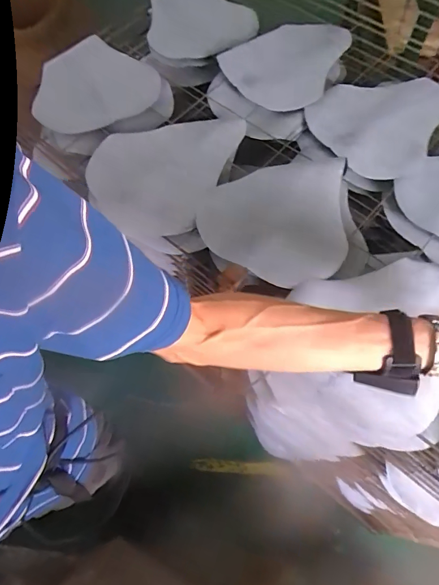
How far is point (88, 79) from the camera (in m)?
0.807
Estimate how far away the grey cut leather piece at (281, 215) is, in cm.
65.9
